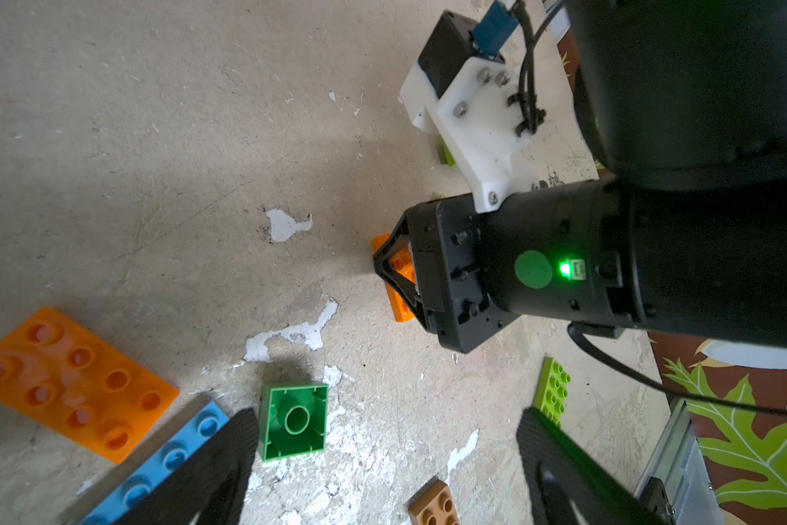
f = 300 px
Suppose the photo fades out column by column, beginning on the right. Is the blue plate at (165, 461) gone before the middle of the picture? no
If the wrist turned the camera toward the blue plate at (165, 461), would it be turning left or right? left
